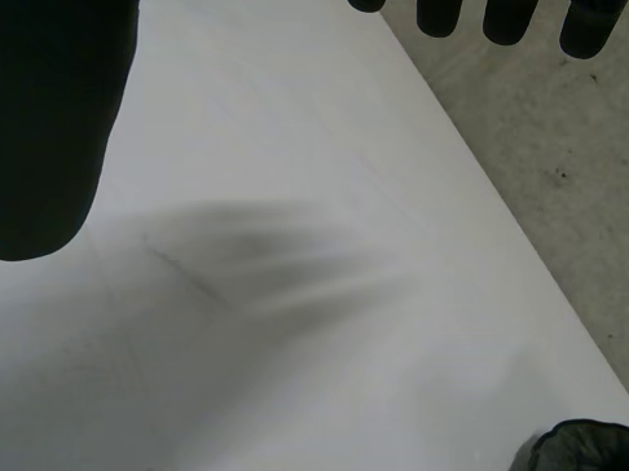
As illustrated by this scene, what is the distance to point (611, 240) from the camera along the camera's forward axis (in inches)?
22.27

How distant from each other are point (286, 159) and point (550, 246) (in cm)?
41.8

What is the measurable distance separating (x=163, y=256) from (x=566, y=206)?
1.712 feet

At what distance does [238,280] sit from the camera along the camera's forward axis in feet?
0.811

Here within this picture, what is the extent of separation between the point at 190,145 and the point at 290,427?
15.3 cm

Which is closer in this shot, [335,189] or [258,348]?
[258,348]

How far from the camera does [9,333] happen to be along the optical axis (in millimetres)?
169

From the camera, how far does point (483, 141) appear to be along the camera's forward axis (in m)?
0.651

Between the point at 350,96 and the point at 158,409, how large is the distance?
1.140 ft

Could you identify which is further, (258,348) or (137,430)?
(258,348)

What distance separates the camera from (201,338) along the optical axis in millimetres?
215

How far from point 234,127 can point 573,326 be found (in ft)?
1.487

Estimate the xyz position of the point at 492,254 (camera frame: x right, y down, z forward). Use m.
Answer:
(0.177, 0.019, 0.497)

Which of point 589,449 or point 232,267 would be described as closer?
point 232,267

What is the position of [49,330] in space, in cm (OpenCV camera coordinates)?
(-8.9, 3.2, 17.7)

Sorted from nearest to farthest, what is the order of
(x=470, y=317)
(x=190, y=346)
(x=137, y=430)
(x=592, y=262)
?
(x=137, y=430) → (x=190, y=346) → (x=470, y=317) → (x=592, y=262)

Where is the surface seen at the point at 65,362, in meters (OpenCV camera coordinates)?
(-0.082, 0.042, 0.175)

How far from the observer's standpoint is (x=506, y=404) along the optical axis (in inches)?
13.88

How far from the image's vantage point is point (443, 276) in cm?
39.5

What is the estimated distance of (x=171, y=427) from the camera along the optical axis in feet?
0.614

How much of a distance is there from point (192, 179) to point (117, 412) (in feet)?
0.403

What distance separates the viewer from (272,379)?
0.229m

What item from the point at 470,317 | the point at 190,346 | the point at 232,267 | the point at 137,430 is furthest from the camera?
the point at 470,317
